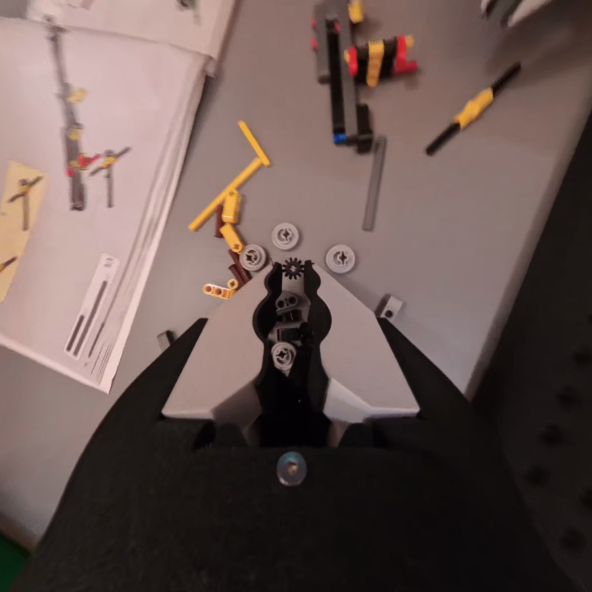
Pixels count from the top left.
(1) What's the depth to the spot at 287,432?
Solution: It's 161 mm away.
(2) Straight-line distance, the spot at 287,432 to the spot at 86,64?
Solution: Roughly 307 mm in a straight line.
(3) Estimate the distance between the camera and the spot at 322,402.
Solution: Roughly 73 mm.
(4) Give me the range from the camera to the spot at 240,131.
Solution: It's 185 mm away.
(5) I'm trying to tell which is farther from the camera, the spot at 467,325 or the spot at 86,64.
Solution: The spot at 86,64 is the farther one.
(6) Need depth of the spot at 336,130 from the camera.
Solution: The depth is 168 mm.
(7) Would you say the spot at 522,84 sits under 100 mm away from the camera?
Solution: No.
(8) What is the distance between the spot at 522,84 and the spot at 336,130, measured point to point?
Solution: My estimate is 115 mm.
